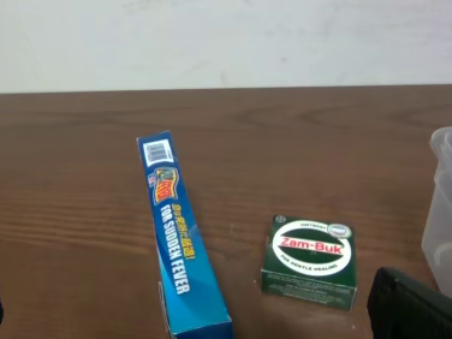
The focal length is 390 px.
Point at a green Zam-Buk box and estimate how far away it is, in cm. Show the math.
Location: (308, 260)
Edges: (264, 251), (355, 269)
Size in pixels = √((355 - 264)² + (269 - 251)²) = 93 px
Actual size ≈ 6.2 cm
Distance from the camera = focal length × actual size / size in pixels = 390 × 6.2 / 93 = 26.0 cm
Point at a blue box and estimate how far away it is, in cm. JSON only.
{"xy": [184, 254], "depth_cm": 18.6}
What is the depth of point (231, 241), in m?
0.33
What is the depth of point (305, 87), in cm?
58.0
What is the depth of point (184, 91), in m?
0.61
